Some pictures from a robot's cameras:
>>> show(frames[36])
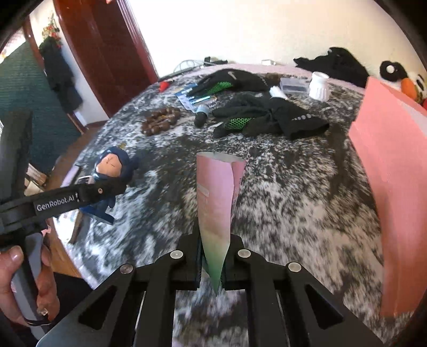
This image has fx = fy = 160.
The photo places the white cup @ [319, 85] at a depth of 262 mm.
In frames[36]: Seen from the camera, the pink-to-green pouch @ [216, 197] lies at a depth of 72 mm.
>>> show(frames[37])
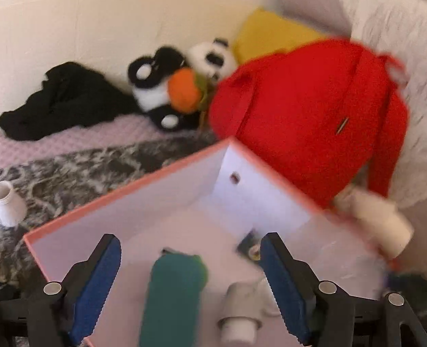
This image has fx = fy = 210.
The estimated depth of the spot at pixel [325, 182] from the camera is 399 mm.
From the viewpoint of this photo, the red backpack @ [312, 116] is 404 mm away.
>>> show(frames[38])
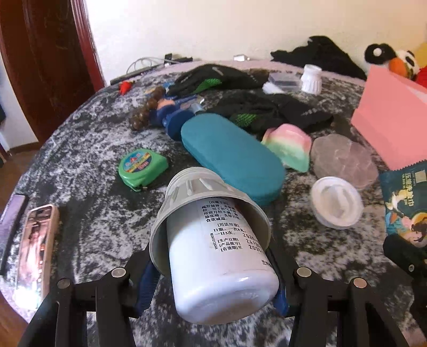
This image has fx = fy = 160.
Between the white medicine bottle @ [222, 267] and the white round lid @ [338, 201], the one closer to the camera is the white medicine bottle.
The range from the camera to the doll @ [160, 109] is 256 mm.
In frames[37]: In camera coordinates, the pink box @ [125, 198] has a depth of 263 mm.
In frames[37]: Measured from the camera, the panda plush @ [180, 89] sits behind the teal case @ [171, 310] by 257 mm.
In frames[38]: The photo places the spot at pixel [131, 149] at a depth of 261 mm.
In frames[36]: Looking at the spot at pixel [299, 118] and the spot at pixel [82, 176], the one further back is the spot at pixel [82, 176].
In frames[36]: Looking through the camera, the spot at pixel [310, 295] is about 47 mm away.
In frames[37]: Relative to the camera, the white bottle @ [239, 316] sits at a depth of 255 mm.
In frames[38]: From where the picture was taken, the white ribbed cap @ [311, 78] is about 311 mm away.
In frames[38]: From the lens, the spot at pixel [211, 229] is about 75 mm away.
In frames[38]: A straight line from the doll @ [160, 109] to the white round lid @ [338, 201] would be 268 mm long.
